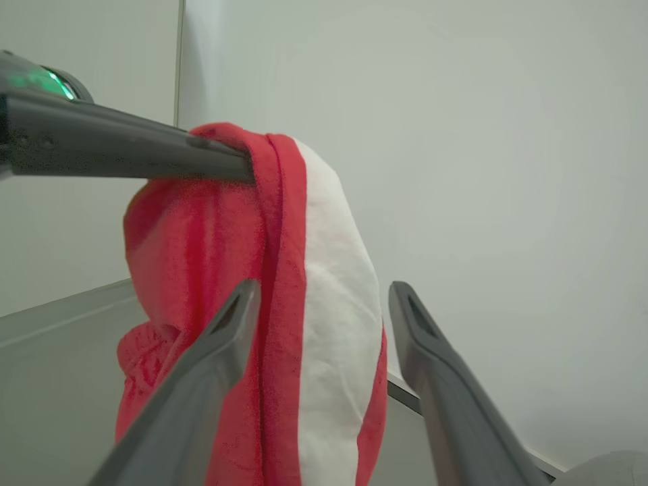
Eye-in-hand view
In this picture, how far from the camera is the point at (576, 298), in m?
About 0.537 m
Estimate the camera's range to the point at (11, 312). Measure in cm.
About 62.0 cm
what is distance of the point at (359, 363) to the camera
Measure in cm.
About 11.8 cm
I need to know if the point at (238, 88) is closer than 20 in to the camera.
No
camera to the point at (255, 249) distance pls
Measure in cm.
About 11.8 cm
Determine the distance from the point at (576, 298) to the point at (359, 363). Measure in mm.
About 589 mm
